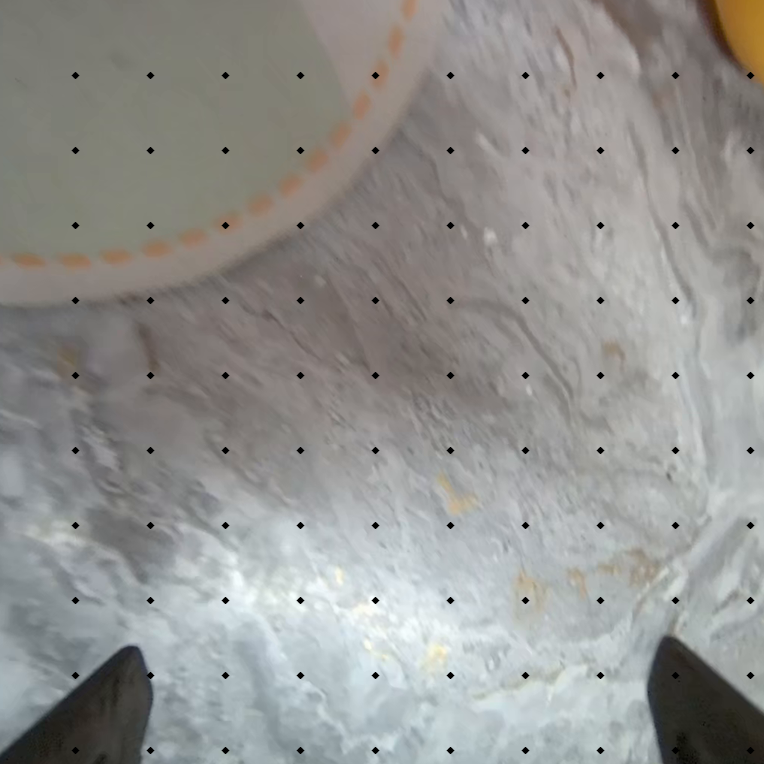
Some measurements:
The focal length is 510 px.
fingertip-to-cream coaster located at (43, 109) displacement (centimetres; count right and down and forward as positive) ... -7, -9, 5
